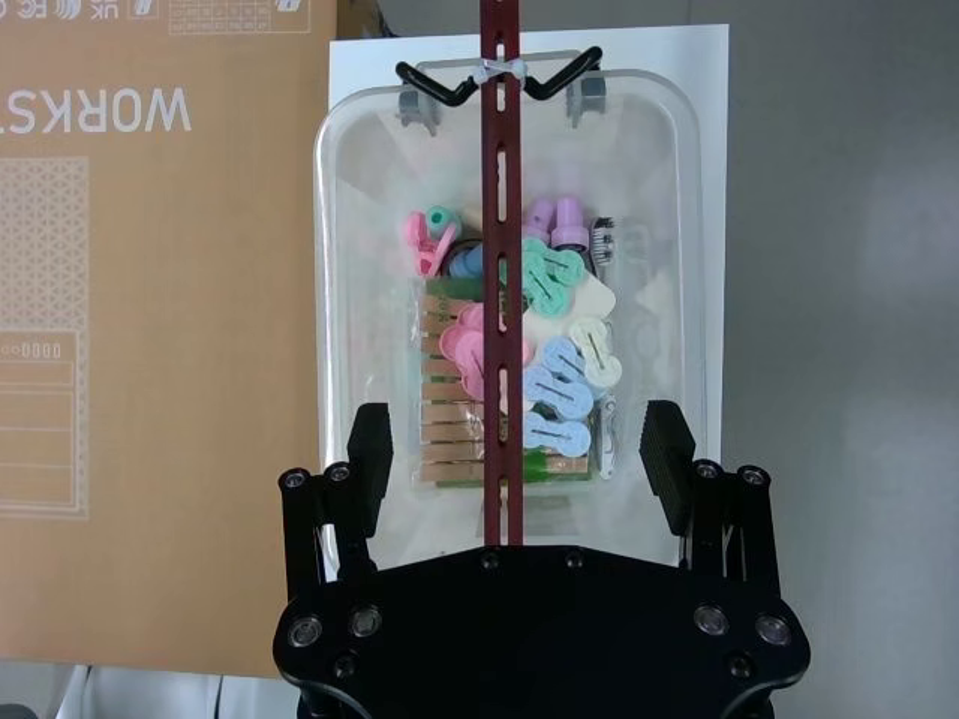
Need depth of the brown rod at pixel (498, 44) from the camera. I need it in cm. Format: JSON
Answer:
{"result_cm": 30.5}
Please work out how wide the brown rod at pixel (498, 44) is. I need it in cm. Format: JSON
Answer:
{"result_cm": 1.8}
The brown rod at pixel (498, 44): how long in cm? Format: JSON
Answer:
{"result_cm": 20.8}
